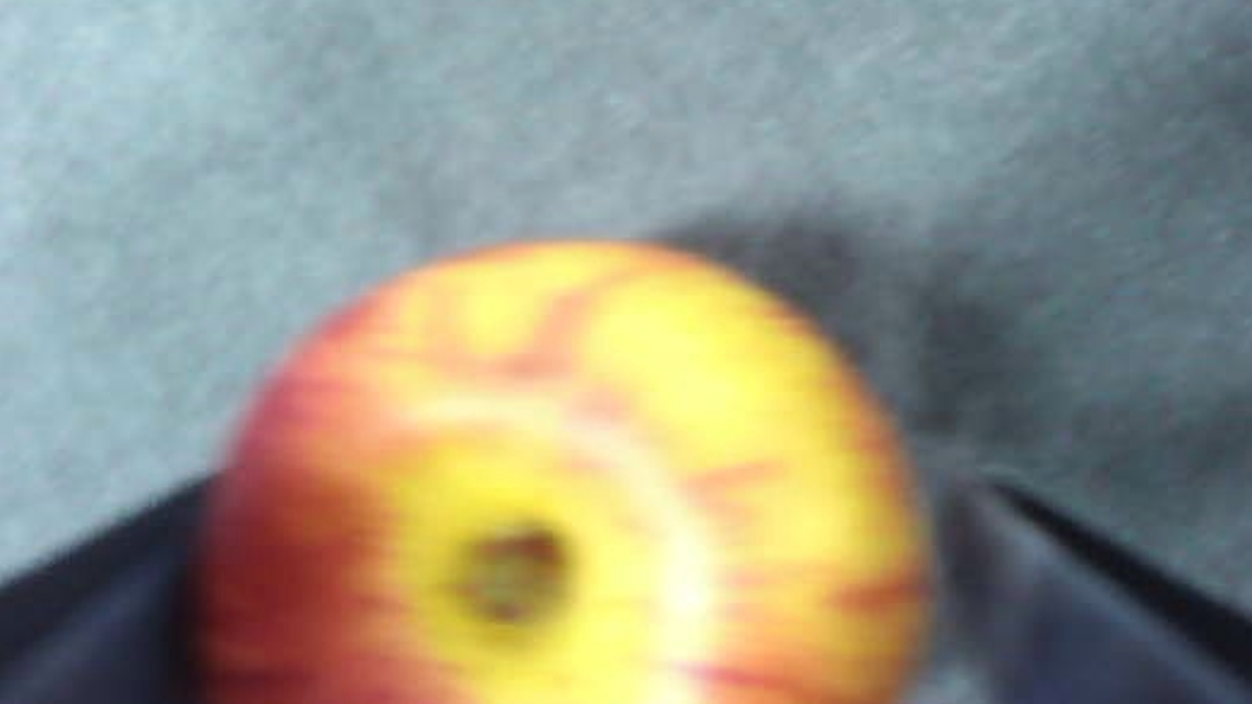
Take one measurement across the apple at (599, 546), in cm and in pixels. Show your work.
Physical size ≈ 6.5 cm
Endpoints: (200, 546), (923, 546)
Size in pixels = 923 - 200 = 723 px
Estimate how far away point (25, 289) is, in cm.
16.8
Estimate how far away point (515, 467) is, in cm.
8.9
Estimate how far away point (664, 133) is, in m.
0.149
